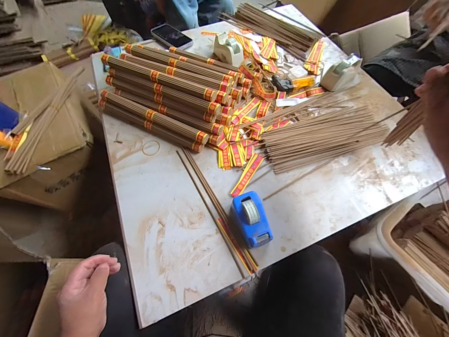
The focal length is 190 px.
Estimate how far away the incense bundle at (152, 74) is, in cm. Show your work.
Opposite edges: (101, 59), (216, 97)
True size: about 29.9 cm
Size in the image = sqrt((216 - 101)^2 + (97 - 59)^2) = 121 px
Distance = focal length * true size / size in the image = 190 * 29.9 / 121 = 47.0 cm
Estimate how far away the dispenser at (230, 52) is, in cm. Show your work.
Opposite edges: (214, 40), (243, 60)
True size: about 11.3 cm
Size in the image = sqrt((243 - 214)^2 + (60 - 40)^2) = 35 px
Distance = focal length * true size / size in the image = 190 * 11.3 / 35 = 61.3 cm
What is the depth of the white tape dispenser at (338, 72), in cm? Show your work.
Opposite edges: (319, 84), (362, 58)
True size: about 14.4 cm
Size in the image = sqrt((362 - 319)^2 + (84 - 58)^2) = 50 px
Distance = focal length * true size / size in the image = 190 * 14.4 / 50 = 54.7 cm
